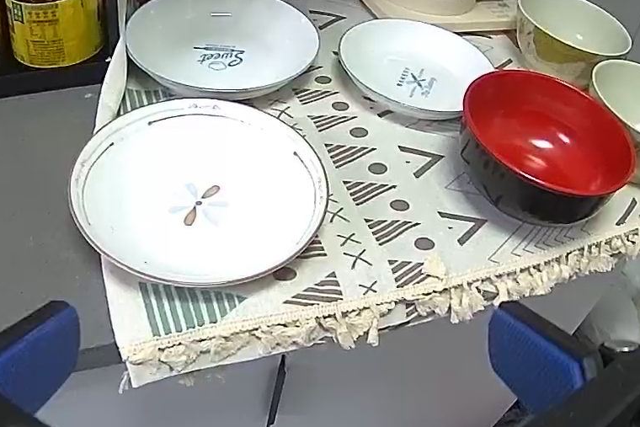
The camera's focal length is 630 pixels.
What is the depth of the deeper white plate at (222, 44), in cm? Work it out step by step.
Physical span ~ 19.5 cm
Opposite edges: (125, 43), (319, 43)
Apparent span = 319 - 125 = 194 px
Distance from the camera = focal length * physical span / apparent span = 630 * 19.5 / 194 = 63.3 cm
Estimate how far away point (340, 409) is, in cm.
64.2
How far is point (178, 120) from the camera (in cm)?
53.7
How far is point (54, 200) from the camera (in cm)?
48.6
